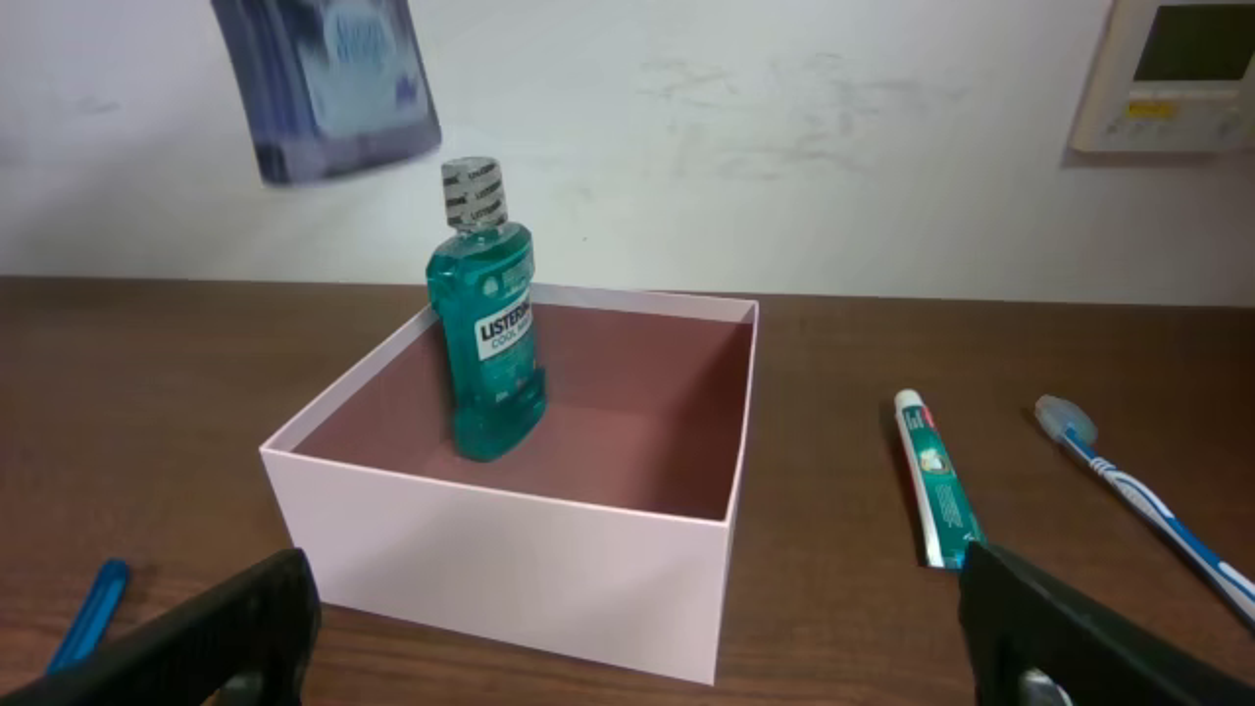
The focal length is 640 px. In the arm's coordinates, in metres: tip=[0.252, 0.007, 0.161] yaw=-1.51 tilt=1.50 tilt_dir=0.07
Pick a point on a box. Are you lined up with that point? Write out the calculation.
Box: pixel (552, 550)
Where the gripper would land if lowered straight down: below the image
Offset right in the image ~ -0.027 m
Offset up in the image ~ 0.109 m
Image right, in the arm's axes = (cos(yaw), sin(yaw)) = (cos(-1.51), sin(-1.51)) = (0.061, -0.998)
Image up, in the arm's axes = (-sin(yaw), cos(yaw)) = (0.998, 0.061)
Move = offset right * image right + offset up * image up = -0.027 * (0.061, -0.998) + 0.109 * (0.998, 0.061) = (0.107, 0.034) m
Target = tip + move = (0.252, 0.007) + (0.107, 0.034) = (0.359, 0.041) m
Length of the move = sqrt(0.107**2 + 0.034**2) = 0.112 m
Lined up (within 0.02 m)? 0.112 >= 0.02, so no
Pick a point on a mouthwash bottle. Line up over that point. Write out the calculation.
Mouthwash bottle: pixel (481, 265)
Where the gripper would land if lowered straight down: below the image
Offset right in the image ~ -0.077 m
Offset up in the image ~ 0.251 m
Image right, in the arm's axes = (cos(yaw), sin(yaw)) = (cos(-1.51), sin(-1.51)) = (0.061, -0.998)
Image up, in the arm's axes = (-sin(yaw), cos(yaw)) = (0.998, 0.061)
Move = offset right * image right + offset up * image up = -0.077 * (0.061, -0.998) + 0.251 * (0.998, 0.061) = (0.246, 0.092) m
Target = tip + move = (0.252, 0.007) + (0.246, 0.092) = (0.498, 0.099) m
Length of the move = sqrt(0.246**2 + 0.092**2) = 0.263 m
Lined up before the move (within 0.02 m)? 0.263 >= 0.02, so no
